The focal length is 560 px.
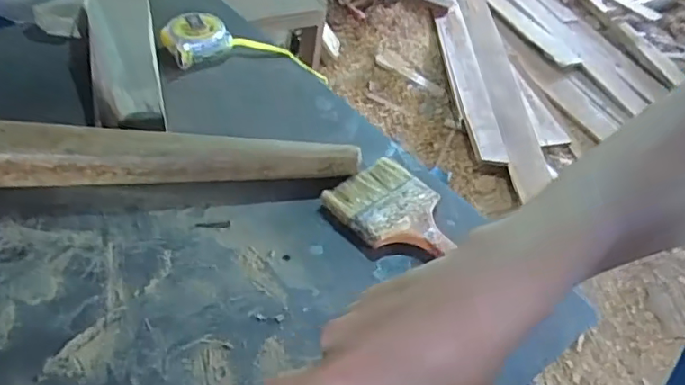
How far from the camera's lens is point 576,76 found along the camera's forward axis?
2.090 meters

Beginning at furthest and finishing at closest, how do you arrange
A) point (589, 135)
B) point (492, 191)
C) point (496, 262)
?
point (589, 135)
point (492, 191)
point (496, 262)

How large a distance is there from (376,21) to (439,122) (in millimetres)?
545

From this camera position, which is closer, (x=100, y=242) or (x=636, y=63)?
(x=100, y=242)

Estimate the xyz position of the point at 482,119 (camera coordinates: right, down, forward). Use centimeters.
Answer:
(45.2, -23.7, 182.0)

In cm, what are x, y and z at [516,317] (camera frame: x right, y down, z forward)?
(8.1, 5.8, 26.1)

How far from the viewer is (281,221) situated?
0.486m

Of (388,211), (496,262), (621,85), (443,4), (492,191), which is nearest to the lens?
(496,262)

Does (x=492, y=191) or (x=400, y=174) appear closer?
(x=400, y=174)

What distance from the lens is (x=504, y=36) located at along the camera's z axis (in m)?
2.189

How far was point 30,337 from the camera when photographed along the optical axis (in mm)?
383

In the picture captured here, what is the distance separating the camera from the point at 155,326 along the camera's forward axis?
15.80 inches

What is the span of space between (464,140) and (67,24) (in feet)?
4.614

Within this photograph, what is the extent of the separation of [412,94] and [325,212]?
1.549 metres

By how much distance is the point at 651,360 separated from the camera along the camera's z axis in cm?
131.6

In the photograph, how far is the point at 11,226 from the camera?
447mm

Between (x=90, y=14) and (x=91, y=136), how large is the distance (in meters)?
0.229

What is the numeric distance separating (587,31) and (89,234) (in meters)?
2.387

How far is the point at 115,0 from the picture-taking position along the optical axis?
0.628 m

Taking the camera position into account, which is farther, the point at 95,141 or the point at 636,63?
the point at 636,63

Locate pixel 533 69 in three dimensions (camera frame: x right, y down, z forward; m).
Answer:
(0.703, -0.452, 2.075)

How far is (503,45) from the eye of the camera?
7.074 ft

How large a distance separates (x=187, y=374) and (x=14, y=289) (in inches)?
5.81
